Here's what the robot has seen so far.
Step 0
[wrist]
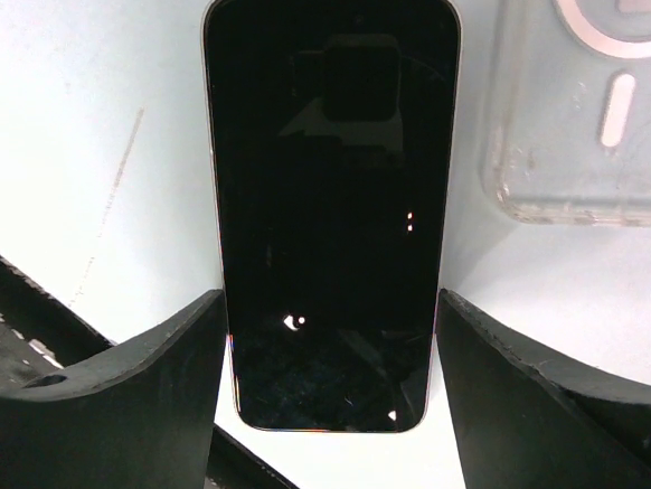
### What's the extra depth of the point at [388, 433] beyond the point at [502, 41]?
1.6 inches.

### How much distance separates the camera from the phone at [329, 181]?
5.3 inches.

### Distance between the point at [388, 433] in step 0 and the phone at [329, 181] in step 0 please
4.0 inches.

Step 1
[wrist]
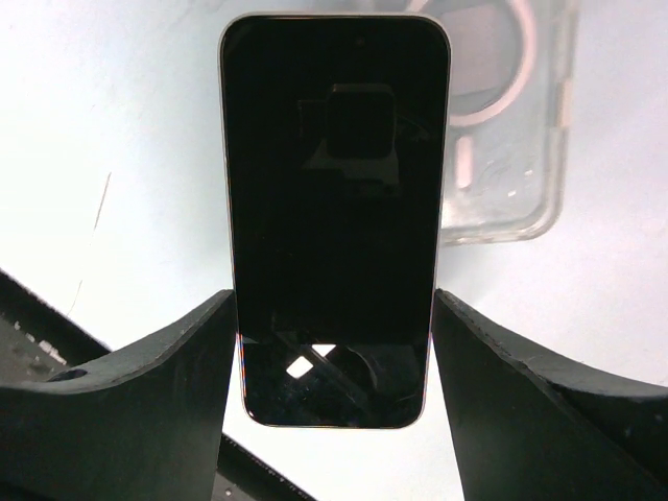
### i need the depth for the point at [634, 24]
6.1 inches.

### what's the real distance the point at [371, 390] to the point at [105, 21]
7.0 inches.

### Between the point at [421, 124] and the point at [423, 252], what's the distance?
1.7 inches.

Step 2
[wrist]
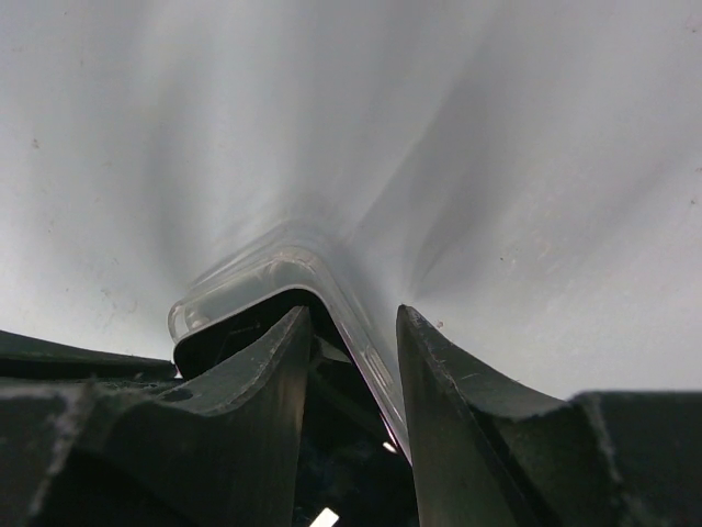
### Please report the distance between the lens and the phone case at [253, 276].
6.8 inches.

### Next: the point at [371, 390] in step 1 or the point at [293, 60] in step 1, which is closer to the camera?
The point at [293, 60] in step 1.

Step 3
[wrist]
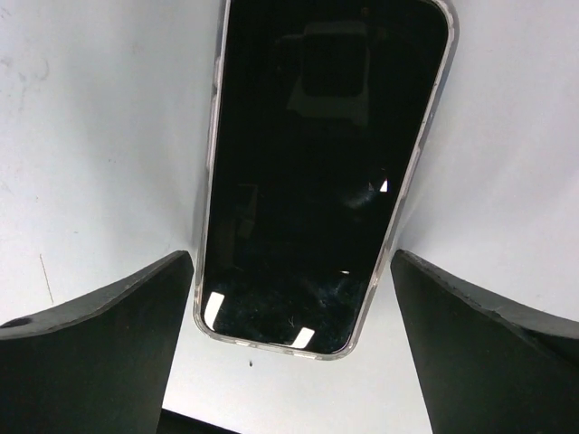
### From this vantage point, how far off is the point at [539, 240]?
6.0 inches.

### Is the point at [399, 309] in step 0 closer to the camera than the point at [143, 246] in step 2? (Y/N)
Y.

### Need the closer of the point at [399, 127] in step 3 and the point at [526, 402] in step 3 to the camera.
The point at [526, 402] in step 3.

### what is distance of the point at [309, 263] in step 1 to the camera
5.8 inches.

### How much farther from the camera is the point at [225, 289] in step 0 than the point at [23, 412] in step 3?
3.4 inches.

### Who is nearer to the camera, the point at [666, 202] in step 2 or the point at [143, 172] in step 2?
The point at [666, 202] in step 2.

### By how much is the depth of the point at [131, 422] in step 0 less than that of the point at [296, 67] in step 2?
2.7 inches.

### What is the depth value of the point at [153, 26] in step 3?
5.2 inches.

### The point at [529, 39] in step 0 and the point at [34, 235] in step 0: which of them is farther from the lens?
The point at [34, 235] in step 0.

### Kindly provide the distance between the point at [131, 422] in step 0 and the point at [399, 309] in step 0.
3.7 inches.

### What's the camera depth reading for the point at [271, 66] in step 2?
5.9 inches.

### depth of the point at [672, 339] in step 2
5.5 inches.

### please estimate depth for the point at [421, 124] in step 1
5.2 inches.

